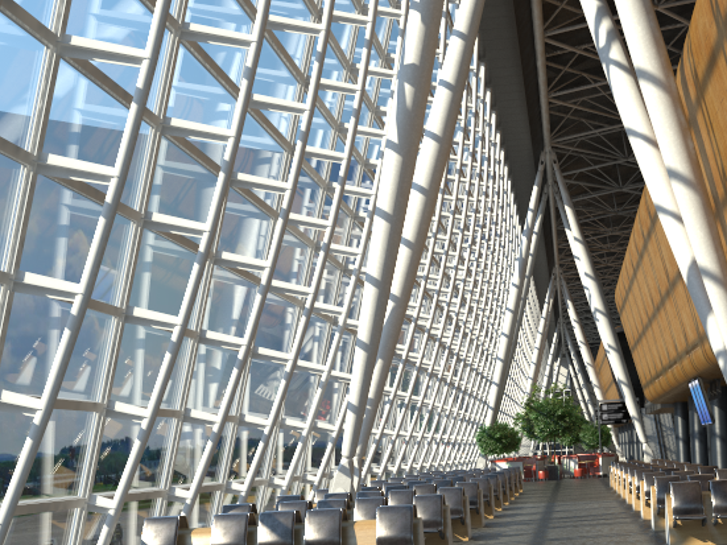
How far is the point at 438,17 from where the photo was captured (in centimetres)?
1994

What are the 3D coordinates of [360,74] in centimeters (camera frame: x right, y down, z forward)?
(-2, -313, 1937)

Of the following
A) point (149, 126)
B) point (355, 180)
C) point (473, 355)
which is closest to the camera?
point (149, 126)

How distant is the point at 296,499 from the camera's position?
19.1 metres

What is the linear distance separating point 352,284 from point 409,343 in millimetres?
8115

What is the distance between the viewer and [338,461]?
1099 inches

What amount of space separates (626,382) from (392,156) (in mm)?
33944

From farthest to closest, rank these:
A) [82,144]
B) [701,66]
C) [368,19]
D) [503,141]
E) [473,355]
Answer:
1. [503,141]
2. [473,355]
3. [368,19]
4. [701,66]
5. [82,144]

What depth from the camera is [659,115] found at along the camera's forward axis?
19.3 meters

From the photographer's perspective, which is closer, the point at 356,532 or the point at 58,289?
the point at 58,289

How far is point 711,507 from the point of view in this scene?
15271 millimetres

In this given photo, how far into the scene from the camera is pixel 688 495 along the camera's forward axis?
1529 centimetres

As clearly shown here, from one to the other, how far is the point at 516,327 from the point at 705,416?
2466 cm

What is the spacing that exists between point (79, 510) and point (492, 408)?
40.2 meters

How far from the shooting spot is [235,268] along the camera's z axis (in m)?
17.6

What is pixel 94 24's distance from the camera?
12238 millimetres

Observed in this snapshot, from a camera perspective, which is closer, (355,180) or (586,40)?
(355,180)

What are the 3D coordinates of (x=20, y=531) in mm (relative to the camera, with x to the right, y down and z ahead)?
(-3575, 2699, 12204)

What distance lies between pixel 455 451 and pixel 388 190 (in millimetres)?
31714

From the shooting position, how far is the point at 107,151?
12942 millimetres

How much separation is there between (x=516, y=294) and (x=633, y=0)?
33190mm

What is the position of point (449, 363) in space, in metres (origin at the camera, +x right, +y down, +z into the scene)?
(3.42, 3.63, 46.42)
